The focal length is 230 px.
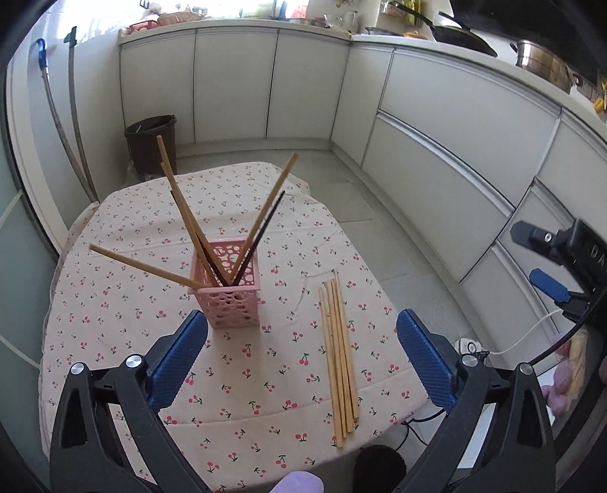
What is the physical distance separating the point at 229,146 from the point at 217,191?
2.775 feet

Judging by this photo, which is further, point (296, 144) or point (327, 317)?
point (296, 144)

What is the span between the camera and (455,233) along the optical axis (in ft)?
2.124

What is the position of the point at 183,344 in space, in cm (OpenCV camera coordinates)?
(-5.0, 4.0, 8.2)

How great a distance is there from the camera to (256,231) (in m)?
0.267

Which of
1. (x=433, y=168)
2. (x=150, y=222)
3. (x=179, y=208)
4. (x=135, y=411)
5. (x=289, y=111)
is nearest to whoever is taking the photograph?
(x=135, y=411)

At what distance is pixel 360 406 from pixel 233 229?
36.0 cm

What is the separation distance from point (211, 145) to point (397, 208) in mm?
1013

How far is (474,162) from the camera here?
0.521 meters

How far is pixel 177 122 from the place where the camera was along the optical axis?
0.957 m

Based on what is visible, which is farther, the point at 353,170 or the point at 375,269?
the point at 353,170

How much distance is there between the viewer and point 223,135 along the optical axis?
3.681 feet

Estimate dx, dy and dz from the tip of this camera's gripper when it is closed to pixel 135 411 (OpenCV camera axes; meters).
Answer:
(-0.047, 0.011, -0.091)

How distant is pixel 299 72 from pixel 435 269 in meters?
1.141

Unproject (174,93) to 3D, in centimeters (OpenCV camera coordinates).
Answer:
(-63.8, -76.0, 83.6)

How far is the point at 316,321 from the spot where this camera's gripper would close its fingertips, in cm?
20.6

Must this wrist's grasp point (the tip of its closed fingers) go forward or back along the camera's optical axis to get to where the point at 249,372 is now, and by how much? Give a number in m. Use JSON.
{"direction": "forward", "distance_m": 0.127}

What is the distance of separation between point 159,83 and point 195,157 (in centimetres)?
48.5

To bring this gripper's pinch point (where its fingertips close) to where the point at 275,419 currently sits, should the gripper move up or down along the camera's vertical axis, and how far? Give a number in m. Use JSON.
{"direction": "down", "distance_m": 0.167}

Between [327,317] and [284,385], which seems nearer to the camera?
[284,385]

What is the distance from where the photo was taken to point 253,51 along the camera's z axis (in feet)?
2.679

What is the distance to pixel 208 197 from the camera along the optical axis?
478 mm

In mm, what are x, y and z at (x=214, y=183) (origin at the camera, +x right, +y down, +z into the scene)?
(-212, -153, 517)

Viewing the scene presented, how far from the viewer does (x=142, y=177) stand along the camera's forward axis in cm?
82.0

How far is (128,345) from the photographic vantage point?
0.785 feet

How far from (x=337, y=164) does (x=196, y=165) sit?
2.581 ft

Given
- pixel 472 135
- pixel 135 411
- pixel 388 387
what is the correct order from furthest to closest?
pixel 472 135, pixel 388 387, pixel 135 411
